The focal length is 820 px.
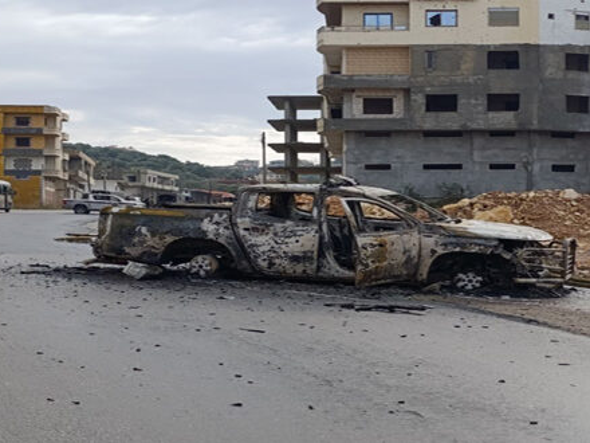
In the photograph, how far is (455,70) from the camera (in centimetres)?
5003

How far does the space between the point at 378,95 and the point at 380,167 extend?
4.51 m

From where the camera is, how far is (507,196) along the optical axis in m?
32.8

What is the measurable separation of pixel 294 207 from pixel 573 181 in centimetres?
4254

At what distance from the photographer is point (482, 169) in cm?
5131

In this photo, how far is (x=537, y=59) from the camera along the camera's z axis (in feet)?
163

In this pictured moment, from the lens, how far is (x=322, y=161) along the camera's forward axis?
72157 millimetres

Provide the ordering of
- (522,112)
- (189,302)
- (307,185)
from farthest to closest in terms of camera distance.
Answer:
(522,112) → (307,185) → (189,302)

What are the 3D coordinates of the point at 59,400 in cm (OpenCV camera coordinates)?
(-159, 121, 562)

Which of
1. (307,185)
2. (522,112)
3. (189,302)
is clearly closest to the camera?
(189,302)

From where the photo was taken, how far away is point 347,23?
50960 millimetres

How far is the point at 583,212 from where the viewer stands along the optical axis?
29668mm

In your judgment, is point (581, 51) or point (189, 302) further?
point (581, 51)

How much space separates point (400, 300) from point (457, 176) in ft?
137

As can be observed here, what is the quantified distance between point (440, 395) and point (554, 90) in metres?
47.4

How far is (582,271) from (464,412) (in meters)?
10.0

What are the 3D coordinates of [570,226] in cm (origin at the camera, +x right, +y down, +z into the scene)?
(955, 16, 2791)

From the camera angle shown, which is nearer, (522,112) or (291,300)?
(291,300)

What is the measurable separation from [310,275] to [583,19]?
4441cm

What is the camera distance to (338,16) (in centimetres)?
5349

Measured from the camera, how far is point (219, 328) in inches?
343

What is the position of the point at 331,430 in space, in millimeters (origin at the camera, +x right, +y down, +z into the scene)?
(227, 1281, 5014)

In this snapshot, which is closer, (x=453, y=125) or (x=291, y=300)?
(x=291, y=300)
